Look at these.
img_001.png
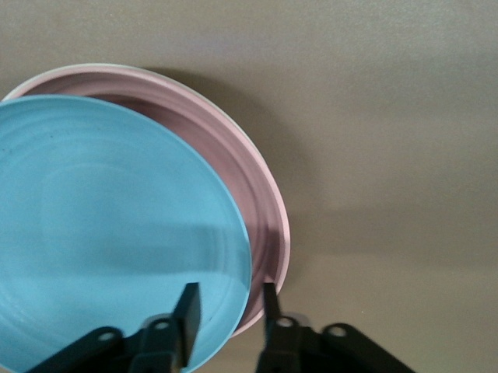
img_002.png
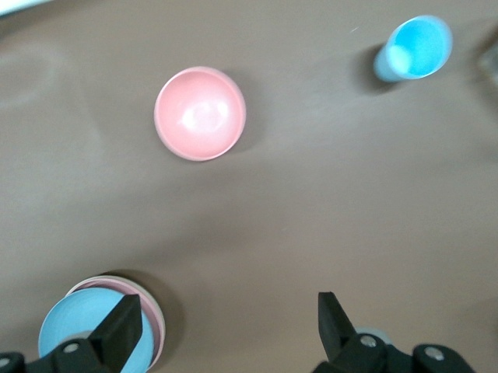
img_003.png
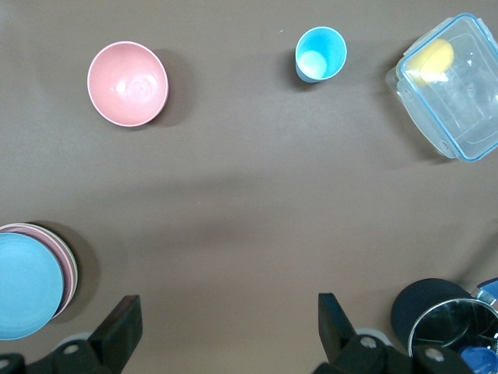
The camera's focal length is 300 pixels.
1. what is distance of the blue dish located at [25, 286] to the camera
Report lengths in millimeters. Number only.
572
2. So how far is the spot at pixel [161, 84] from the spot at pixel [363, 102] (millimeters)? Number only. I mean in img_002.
337
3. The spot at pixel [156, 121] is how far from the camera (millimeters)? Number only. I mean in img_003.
557
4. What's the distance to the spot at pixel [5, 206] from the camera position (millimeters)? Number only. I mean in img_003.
589
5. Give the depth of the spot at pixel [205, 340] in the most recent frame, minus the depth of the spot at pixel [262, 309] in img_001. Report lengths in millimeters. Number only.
422
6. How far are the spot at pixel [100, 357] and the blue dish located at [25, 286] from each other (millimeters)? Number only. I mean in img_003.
607
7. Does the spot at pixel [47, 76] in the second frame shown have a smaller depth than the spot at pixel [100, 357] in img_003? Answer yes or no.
no
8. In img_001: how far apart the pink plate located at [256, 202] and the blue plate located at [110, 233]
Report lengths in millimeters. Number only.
102
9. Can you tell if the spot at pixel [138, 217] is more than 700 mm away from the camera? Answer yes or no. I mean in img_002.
no
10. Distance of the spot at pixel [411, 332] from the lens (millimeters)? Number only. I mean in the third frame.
512
